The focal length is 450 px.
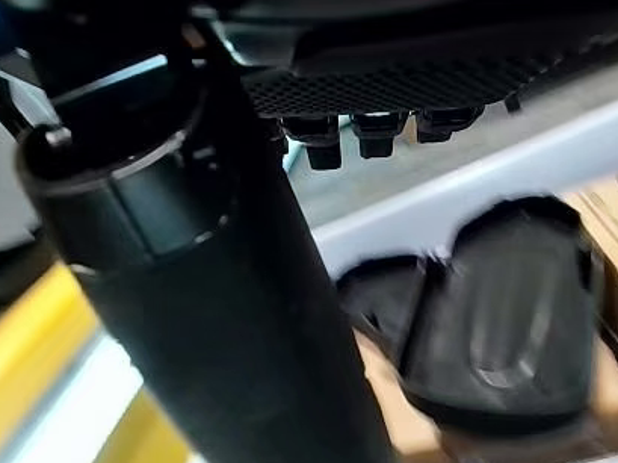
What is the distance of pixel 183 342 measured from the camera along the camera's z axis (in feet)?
0.203

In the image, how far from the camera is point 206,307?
0.196 ft

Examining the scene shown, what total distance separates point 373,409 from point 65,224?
0.062m

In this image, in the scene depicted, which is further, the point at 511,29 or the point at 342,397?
the point at 342,397

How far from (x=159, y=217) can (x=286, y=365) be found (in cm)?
2.9

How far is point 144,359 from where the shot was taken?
0.065m

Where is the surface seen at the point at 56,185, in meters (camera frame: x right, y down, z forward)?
(-0.029, -0.005, 0.056)

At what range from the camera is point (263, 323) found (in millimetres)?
64

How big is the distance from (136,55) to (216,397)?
46 millimetres

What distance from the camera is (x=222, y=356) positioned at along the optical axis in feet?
0.208

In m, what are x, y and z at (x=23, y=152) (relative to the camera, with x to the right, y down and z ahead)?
(-0.035, -0.009, 0.059)

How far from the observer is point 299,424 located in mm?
72

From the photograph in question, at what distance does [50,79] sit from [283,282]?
1.43 inches

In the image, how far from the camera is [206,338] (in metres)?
0.062

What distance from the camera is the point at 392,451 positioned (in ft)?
0.307

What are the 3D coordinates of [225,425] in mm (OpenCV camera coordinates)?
(-13, 31, 69)

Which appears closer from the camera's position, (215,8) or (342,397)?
(215,8)

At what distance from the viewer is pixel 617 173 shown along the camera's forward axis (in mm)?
415

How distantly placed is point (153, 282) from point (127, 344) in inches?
0.52
